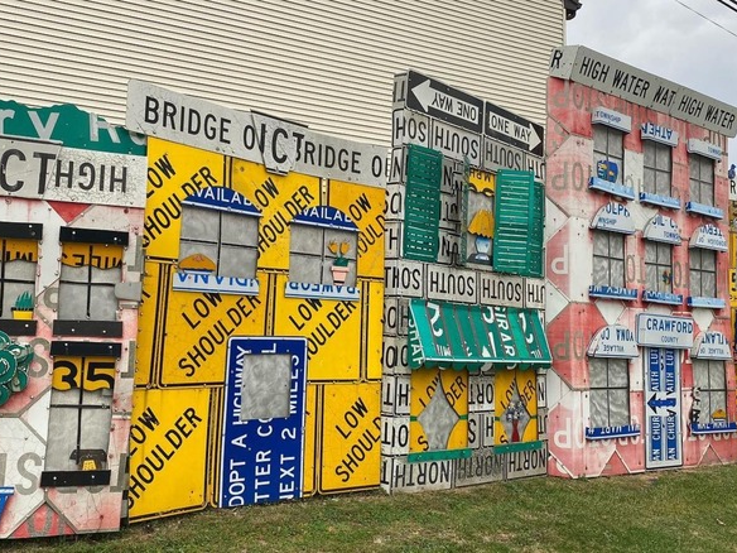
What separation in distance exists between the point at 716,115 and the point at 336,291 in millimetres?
10858

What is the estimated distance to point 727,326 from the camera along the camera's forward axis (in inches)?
591

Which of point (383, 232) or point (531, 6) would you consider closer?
point (383, 232)

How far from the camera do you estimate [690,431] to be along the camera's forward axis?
13.9 m

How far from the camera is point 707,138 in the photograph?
597 inches

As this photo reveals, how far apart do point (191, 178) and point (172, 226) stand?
701 millimetres

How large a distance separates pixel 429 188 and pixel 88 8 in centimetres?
994

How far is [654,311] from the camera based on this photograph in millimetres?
13632

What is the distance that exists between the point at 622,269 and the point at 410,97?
5.96 metres

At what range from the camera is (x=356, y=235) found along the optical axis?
10147mm

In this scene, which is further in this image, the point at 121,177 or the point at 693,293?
the point at 693,293

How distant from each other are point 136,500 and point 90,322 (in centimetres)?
224

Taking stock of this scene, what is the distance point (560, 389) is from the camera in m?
12.3

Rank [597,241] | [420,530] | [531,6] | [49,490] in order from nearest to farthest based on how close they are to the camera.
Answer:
[49,490] < [420,530] < [597,241] < [531,6]

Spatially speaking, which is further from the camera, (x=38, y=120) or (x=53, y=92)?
(x=53, y=92)

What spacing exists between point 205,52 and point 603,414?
12543mm

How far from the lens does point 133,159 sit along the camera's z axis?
7751mm

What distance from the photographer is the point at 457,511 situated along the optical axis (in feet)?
31.0

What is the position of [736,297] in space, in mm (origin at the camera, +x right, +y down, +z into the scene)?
(8832, 501, 15848)

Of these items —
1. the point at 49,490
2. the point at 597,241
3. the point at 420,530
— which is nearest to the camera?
the point at 49,490

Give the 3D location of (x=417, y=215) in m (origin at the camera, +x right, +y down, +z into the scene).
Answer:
(0.78, -0.99, 10.55)

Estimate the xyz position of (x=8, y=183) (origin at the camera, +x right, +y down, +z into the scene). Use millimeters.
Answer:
(-3998, -1029, 7111)

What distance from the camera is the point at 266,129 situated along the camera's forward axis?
365 inches
